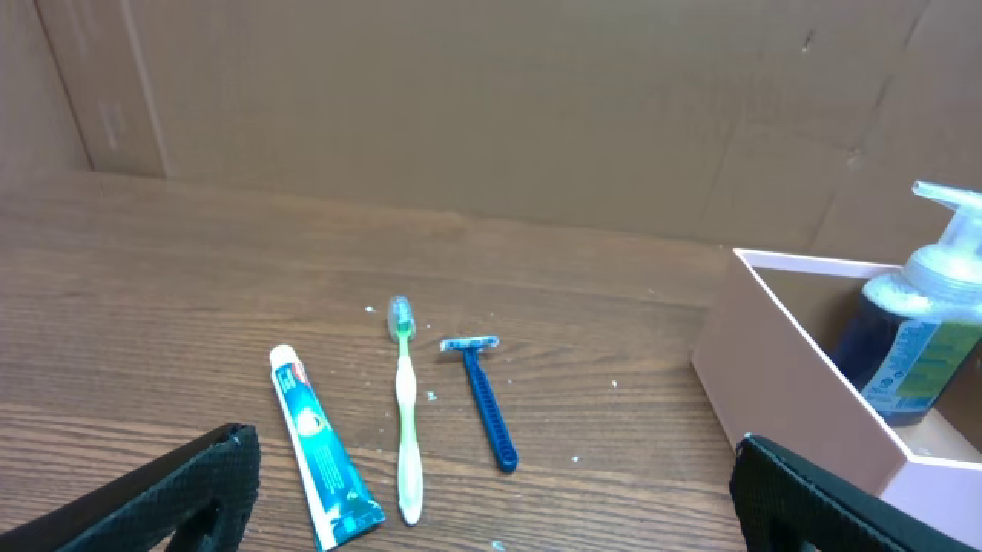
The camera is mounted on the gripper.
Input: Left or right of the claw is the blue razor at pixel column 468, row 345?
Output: left
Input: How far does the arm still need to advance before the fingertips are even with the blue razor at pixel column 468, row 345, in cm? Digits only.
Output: 24.1
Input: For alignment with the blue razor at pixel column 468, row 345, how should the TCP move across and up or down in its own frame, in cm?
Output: left: 1.7, then down: 13.7
